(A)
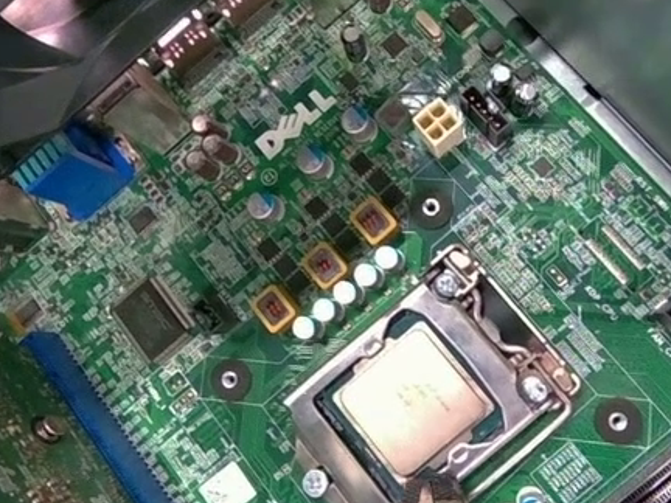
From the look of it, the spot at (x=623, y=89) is 15.2 cm from the camera.
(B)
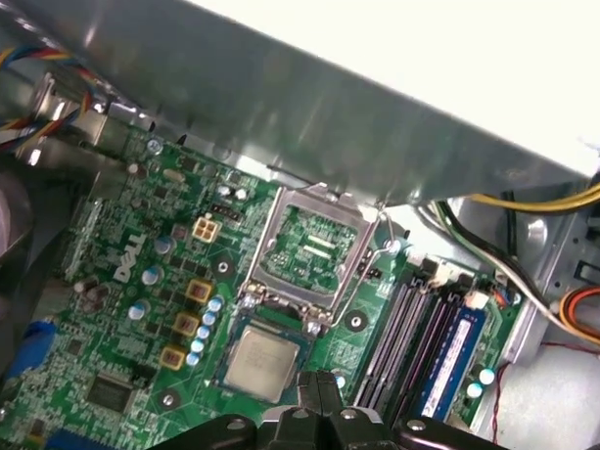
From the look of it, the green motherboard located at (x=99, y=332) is 19.4 cm from the camera.
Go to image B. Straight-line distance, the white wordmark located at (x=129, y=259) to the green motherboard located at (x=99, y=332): 4.1 cm.
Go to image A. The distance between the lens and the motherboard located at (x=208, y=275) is 17.9 cm.
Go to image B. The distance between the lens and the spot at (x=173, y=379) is 19.7 cm.
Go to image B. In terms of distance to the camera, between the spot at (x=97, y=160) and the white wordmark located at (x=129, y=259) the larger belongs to the white wordmark located at (x=129, y=259).
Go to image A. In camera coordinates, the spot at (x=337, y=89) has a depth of 17.8 cm.
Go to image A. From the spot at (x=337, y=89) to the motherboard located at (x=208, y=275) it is 6.5 cm.
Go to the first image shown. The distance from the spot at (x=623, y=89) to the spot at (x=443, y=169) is 5.1 cm.
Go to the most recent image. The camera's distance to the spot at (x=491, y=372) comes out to 19.7 cm.
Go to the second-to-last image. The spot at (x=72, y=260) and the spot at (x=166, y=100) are 5.6 cm apart.
